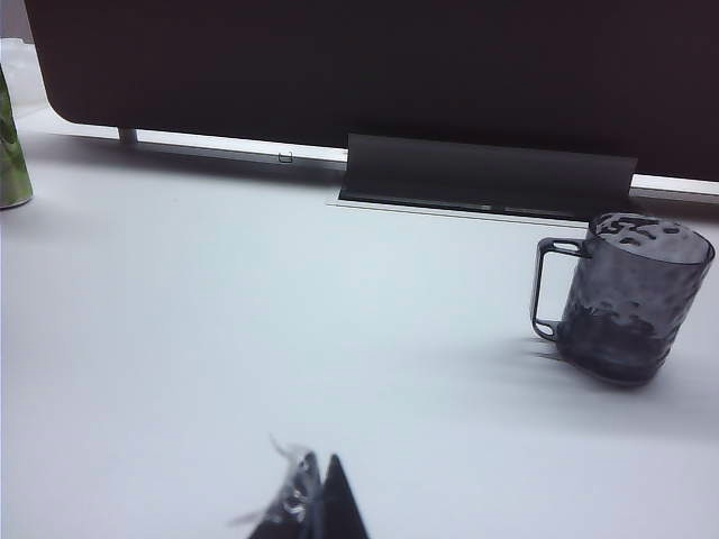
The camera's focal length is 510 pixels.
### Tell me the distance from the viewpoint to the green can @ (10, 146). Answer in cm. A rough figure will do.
About 50 centimetres

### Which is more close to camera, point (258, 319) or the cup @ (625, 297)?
The cup @ (625, 297)

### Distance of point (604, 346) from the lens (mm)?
About 350 millimetres

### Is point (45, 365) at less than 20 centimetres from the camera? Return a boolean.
False

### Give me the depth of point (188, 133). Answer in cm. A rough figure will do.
About 70 centimetres

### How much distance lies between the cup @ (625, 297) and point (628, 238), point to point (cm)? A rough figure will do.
About 7 centimetres

